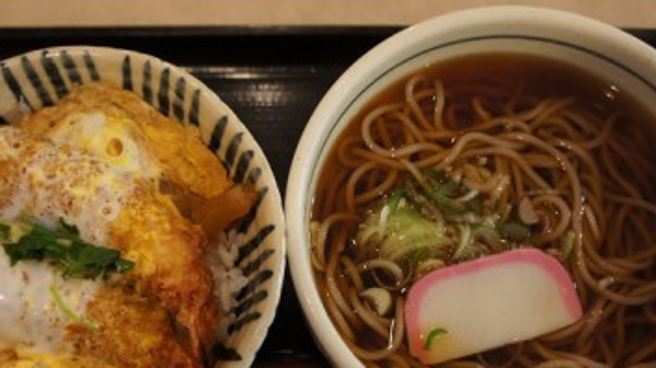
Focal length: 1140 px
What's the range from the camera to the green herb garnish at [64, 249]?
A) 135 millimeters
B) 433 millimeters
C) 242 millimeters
B
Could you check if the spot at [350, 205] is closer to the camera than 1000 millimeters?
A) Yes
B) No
A
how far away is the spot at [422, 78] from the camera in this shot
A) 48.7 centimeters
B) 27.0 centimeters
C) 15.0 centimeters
A
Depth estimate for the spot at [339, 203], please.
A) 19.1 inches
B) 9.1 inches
A
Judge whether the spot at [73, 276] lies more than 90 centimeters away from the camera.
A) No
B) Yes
A
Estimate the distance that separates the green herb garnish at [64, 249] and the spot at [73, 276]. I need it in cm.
1.1 centimeters
